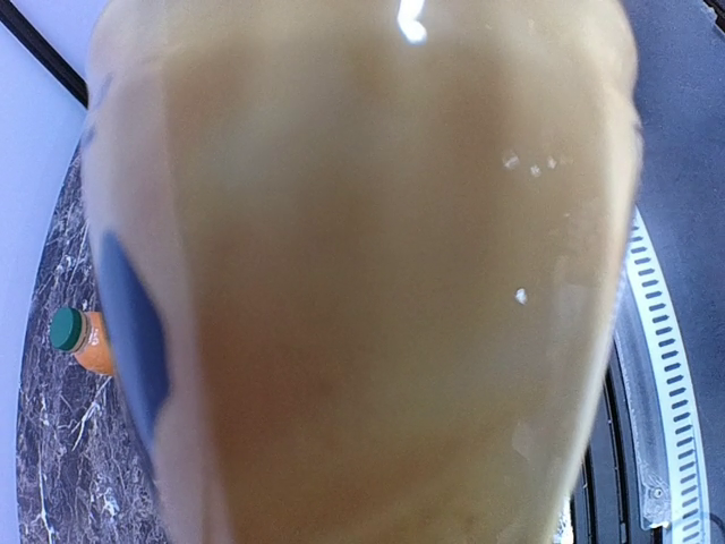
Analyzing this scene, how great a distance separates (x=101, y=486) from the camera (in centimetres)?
33.5

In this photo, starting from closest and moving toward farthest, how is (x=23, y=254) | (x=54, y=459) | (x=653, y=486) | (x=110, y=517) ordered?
(x=653, y=486), (x=110, y=517), (x=54, y=459), (x=23, y=254)

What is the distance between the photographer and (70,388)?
1.300 feet

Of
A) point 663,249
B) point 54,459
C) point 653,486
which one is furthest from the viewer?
point 54,459

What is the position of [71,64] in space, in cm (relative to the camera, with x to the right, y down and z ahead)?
(-60.4, -44.9, 59.7)

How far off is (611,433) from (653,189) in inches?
9.28

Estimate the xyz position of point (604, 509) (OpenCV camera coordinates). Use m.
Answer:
(0.196, 0.184, 0.220)

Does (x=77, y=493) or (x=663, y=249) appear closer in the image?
(x=663, y=249)

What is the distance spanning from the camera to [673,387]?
0.24 metres

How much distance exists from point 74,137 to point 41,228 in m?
0.23

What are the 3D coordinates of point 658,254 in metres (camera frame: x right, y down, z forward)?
(0.278, -0.017, 0.278)

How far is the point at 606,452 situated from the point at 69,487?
57.7 centimetres

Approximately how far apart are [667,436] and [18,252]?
34.78 inches

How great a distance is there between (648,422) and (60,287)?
2.375 ft

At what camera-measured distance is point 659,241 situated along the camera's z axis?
281 millimetres

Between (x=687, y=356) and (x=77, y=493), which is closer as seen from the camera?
(x=687, y=356)

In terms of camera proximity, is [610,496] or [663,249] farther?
[663,249]

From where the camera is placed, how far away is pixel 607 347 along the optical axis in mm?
268

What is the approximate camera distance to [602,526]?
8.46 inches

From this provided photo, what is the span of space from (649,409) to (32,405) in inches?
28.69

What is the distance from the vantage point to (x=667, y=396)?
235 millimetres

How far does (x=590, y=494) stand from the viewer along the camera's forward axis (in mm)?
229

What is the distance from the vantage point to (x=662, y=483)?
21.0 cm
